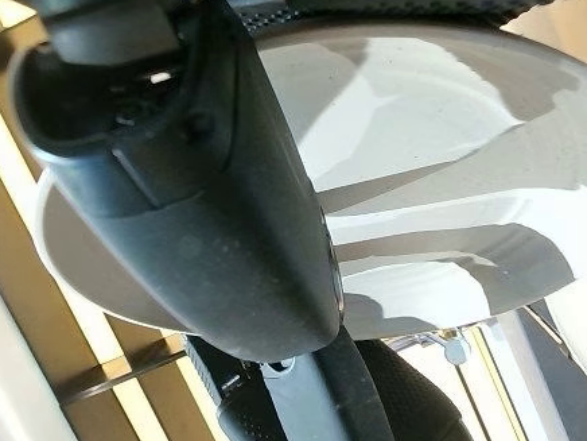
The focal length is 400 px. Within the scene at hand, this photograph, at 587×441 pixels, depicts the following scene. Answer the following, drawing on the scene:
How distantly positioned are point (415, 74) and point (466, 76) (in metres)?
0.011

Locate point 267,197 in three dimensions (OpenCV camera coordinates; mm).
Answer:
(-4, -4, 64)

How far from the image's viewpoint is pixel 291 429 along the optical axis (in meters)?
0.152

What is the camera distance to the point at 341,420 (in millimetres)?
138

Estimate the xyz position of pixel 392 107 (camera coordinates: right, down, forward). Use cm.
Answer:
(2.4, -2.8, 9.7)

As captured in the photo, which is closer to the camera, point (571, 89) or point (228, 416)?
point (571, 89)

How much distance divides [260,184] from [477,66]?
53 mm

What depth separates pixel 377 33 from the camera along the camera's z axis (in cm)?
7.1

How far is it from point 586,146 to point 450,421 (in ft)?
0.458

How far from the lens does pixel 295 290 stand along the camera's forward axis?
3.10 inches

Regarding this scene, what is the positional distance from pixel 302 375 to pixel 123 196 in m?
0.104

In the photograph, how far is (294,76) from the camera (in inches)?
3.47

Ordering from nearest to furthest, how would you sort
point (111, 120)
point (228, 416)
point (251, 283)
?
point (111, 120), point (251, 283), point (228, 416)

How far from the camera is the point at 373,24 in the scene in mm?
70

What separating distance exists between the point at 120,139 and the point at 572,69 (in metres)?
0.086

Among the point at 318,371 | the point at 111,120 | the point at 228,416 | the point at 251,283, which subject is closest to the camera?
the point at 111,120

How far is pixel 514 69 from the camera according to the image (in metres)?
0.080

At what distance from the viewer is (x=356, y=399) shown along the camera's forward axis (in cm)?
14.2

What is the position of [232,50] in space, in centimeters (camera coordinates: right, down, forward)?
(-0.8, -2.3, 5.5)

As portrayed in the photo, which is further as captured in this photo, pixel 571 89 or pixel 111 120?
pixel 571 89

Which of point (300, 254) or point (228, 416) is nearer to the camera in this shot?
point (300, 254)

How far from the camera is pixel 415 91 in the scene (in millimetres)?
90

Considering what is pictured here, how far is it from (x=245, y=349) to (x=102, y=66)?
2.37 inches
